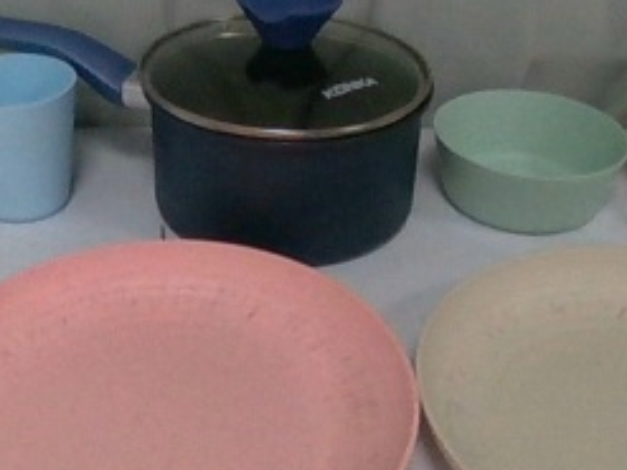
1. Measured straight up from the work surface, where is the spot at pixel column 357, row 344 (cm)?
2.2
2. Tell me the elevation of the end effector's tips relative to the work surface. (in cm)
26.5
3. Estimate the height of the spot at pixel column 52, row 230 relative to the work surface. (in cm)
0.0
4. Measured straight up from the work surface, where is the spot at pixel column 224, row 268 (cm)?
2.4
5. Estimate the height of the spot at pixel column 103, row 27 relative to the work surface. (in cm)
8.7
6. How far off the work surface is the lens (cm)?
33.6
